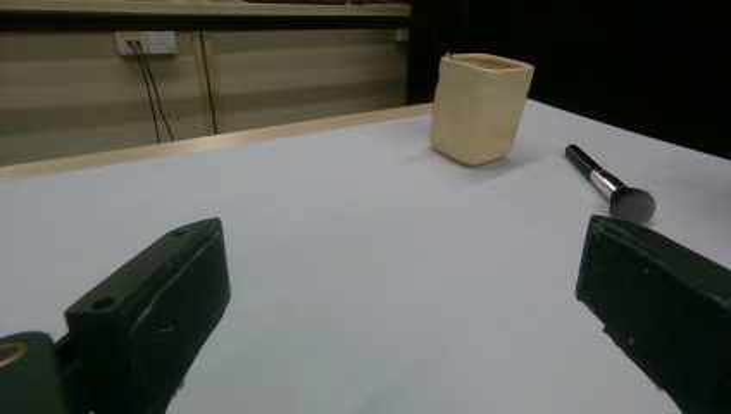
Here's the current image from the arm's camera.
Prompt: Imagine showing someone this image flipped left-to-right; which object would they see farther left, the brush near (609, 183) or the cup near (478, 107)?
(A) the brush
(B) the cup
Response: (A) the brush

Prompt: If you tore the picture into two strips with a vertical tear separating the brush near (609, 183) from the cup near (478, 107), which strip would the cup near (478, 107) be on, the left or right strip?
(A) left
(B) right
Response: (A) left

